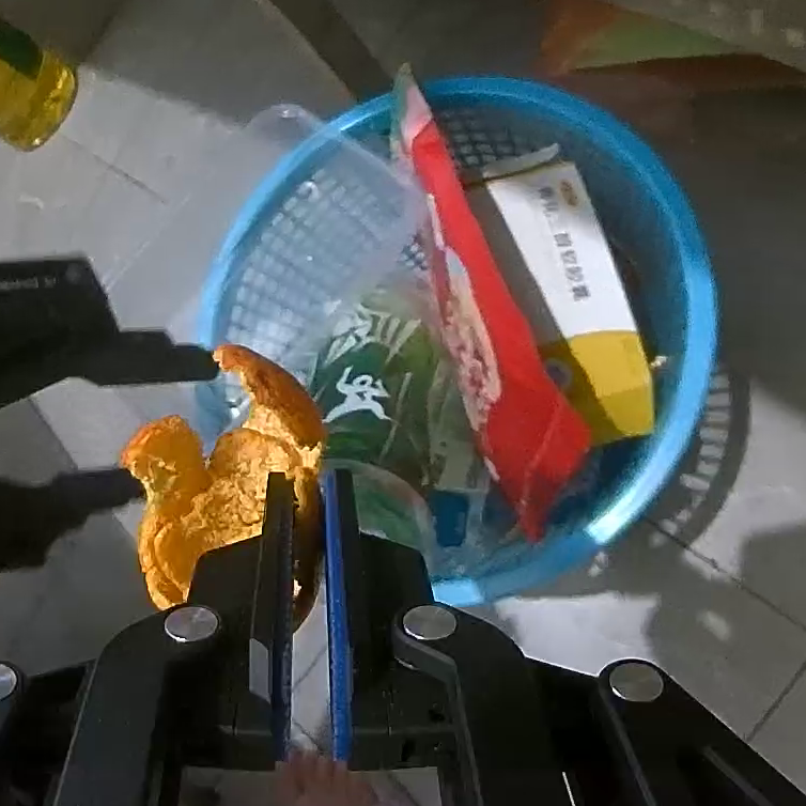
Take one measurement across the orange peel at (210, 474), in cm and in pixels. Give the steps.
Actual span ≈ 3.6 cm
Edge pixels: (139, 483), (322, 461)
Span in the image = sqrt((322 - 139)^2 + (483 - 461)^2) = 184 px
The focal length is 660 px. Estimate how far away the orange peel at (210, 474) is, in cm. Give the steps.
Depth = focal length * actual span / span in the image = 660 * 3.6 / 184 = 12.9 cm
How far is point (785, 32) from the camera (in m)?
0.13
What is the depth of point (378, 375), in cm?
28.1
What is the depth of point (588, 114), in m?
0.27
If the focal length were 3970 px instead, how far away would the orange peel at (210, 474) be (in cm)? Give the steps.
Depth = focal length * actual span / span in the image = 3970 * 3.6 / 184 = 77.7 cm
